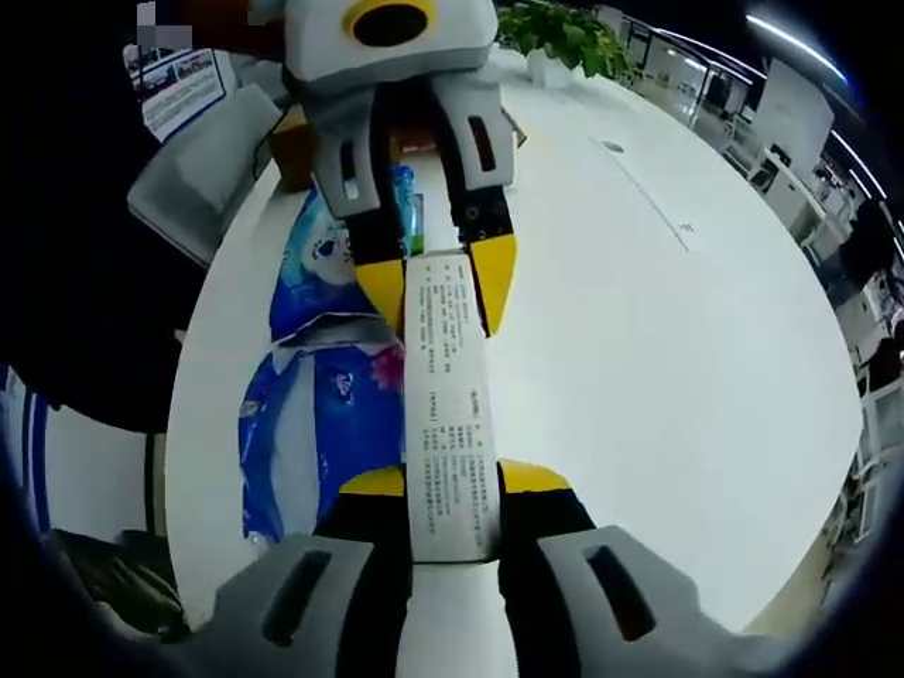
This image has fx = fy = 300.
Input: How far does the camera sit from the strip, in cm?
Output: 9.5
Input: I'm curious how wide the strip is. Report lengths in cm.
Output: 2.8
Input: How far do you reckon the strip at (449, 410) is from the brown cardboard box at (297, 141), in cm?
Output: 34.4
